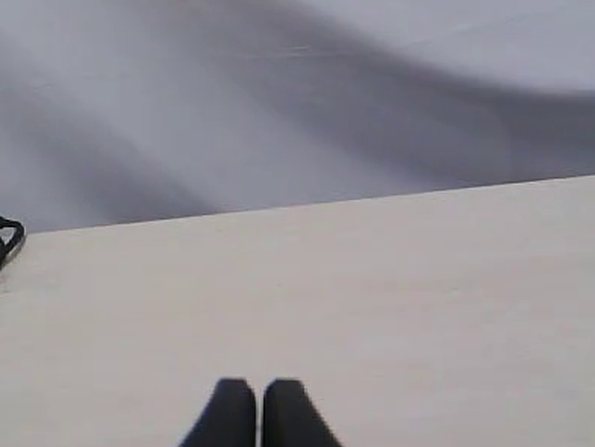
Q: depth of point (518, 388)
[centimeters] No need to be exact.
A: The camera is 44 cm from point (518, 388).
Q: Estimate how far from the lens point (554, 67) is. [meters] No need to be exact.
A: The depth is 0.91 m.
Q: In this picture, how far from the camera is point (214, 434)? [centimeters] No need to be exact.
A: 9 cm, roughly.
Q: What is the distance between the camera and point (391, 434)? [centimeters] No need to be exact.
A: Estimated at 41 cm.
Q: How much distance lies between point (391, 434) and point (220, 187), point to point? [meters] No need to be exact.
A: approx 0.62 m
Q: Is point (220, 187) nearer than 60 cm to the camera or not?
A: nope
